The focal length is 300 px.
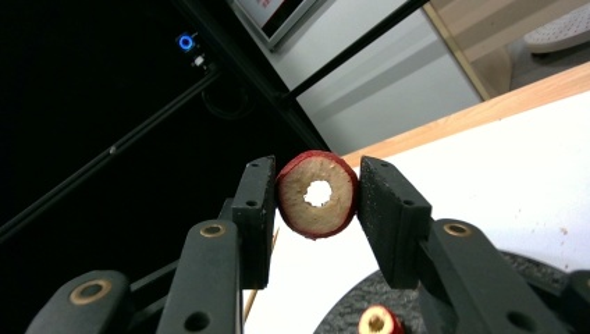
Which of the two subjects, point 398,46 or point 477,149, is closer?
point 477,149

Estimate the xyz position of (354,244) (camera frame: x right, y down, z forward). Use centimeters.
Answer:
(6.9, 8.9, 34.7)

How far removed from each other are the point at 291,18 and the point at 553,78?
134.3cm

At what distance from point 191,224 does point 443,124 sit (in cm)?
110.8

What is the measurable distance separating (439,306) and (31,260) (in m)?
1.28

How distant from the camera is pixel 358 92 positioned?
63.03 inches

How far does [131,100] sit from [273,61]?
2.632ft

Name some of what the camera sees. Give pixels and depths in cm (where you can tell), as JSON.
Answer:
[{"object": "plate", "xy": [344, 316], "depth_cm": 24.4}, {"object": "smaller slice", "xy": [376, 320], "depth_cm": 21.2}, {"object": "skewer", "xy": [249, 302]}]

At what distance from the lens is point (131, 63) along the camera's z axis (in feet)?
4.12

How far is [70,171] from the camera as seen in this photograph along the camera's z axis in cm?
104.7

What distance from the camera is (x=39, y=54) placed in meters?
1.06

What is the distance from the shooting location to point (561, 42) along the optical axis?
4.626ft

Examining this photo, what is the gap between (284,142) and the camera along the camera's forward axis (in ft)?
5.39

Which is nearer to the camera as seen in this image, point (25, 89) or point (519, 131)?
point (519, 131)

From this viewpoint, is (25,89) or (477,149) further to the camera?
(25,89)

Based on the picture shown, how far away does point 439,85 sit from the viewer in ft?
4.52

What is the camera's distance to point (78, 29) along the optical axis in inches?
45.50

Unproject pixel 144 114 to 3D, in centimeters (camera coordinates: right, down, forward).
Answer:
(-62.0, -21.4, 124.3)
